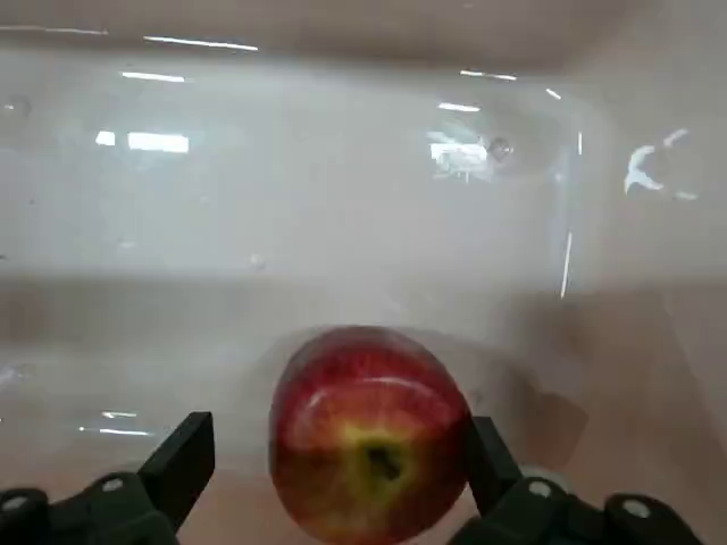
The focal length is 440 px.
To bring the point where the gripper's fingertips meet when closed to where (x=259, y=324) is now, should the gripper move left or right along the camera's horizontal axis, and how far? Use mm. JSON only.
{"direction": "left", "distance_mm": 39}

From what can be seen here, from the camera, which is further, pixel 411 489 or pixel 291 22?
pixel 291 22

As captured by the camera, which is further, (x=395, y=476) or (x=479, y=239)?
(x=479, y=239)

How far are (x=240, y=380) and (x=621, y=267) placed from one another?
6.91 inches

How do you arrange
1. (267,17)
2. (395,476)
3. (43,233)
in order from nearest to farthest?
1. (395,476)
2. (267,17)
3. (43,233)

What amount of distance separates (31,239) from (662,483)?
290 millimetres

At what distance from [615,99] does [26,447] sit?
0.972ft

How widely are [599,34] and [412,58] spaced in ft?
0.226

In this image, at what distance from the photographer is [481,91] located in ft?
0.612

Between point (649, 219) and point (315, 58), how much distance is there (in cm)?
15.3

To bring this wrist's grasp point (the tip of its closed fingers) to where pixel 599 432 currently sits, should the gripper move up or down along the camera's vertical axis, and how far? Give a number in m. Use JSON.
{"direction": "down", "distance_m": 0.021}

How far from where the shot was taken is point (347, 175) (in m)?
0.189

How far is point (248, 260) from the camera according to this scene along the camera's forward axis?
0.192 meters

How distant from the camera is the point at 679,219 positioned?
0.172m

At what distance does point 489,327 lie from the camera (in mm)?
200

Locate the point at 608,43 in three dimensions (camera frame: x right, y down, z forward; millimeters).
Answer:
(89, -87, 160)

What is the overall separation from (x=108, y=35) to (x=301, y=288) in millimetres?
129

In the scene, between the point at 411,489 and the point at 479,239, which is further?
the point at 479,239

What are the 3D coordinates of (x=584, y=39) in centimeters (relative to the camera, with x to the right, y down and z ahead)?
(8.1, -8.8, 16.1)

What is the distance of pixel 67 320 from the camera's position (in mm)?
192

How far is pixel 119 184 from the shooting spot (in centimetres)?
18.6

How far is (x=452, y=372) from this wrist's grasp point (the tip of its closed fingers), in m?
0.068

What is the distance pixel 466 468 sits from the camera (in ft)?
0.449

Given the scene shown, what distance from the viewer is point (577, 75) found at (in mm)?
180

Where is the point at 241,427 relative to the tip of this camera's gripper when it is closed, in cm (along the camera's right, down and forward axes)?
(-4.8, 1.7, 4.5)

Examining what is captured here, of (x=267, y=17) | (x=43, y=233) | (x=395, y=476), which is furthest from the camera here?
(x=43, y=233)

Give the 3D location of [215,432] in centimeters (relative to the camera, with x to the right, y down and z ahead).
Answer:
(-6.9, 7.0, 20.1)
